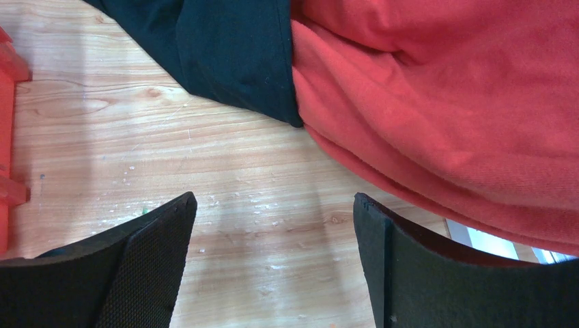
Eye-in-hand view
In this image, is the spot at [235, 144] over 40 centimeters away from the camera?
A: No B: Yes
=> A: No
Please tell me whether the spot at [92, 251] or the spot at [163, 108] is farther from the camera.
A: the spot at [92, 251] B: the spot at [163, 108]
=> B: the spot at [163, 108]
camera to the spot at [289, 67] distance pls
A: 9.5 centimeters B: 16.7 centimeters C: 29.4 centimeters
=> B: 16.7 centimeters
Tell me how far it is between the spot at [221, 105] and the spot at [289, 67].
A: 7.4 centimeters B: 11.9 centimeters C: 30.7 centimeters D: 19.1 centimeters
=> A: 7.4 centimeters
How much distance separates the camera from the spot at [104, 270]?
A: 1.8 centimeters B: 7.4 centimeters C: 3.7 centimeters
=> B: 7.4 centimeters
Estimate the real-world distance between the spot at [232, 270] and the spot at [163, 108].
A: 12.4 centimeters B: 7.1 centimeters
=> A: 12.4 centimeters
